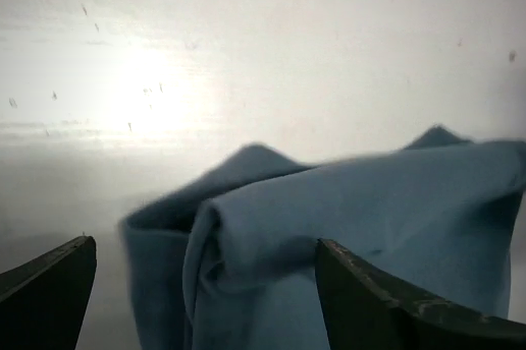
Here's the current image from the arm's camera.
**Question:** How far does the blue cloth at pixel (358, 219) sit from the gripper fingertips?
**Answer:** I'd put it at 8.3 cm.

